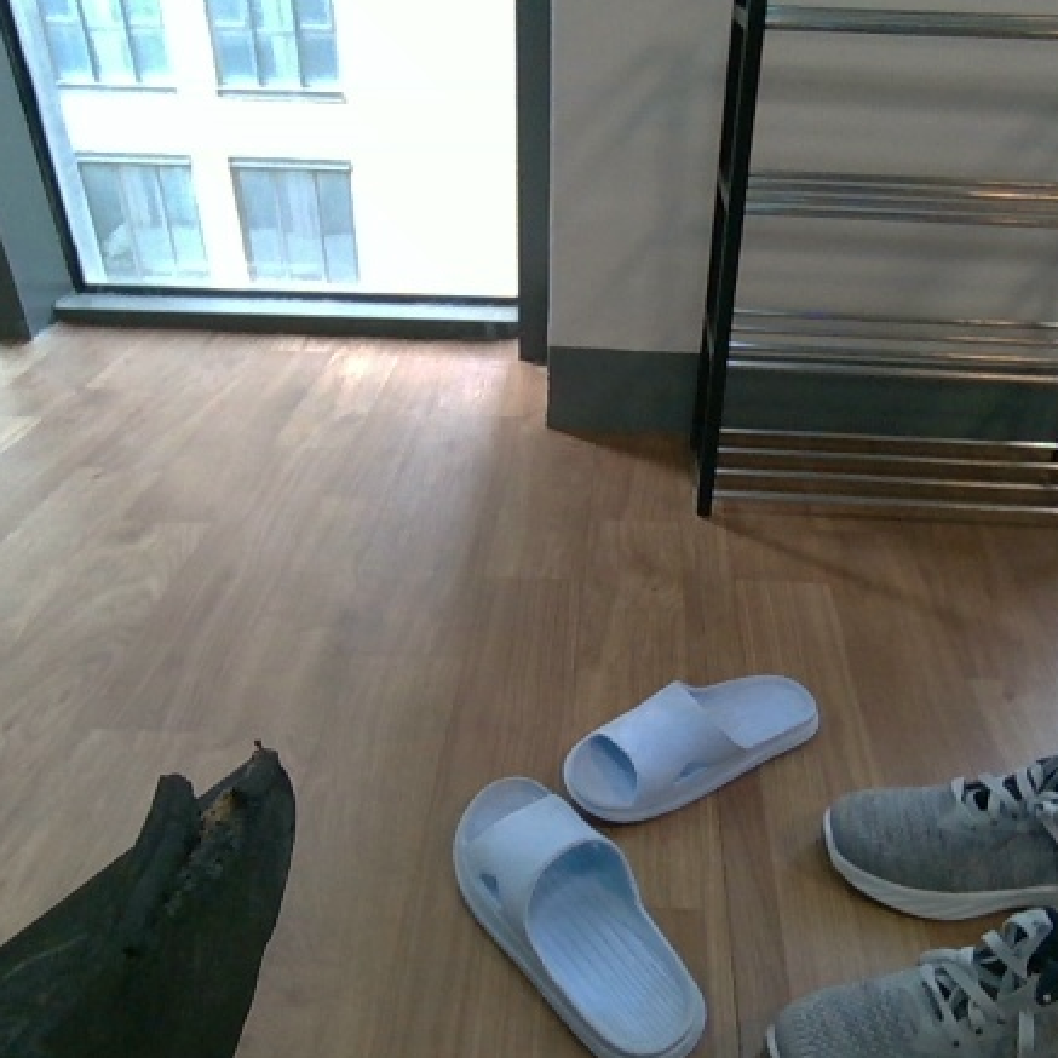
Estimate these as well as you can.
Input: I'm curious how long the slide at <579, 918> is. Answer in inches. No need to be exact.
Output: Along its longest axis, the slide at <579, 918> measures 9 inches.
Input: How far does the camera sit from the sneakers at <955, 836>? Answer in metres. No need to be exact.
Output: From the lens, the sneakers at <955, 836> is about 0.68 metres away.
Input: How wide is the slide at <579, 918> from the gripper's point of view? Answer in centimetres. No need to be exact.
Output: To grasp the slide at <579, 918>, the gripper must open about 10 centimetres.
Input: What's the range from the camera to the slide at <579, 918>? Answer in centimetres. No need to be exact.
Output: Looking through the camera, the slide at <579, 918> is about 65 centimetres away.
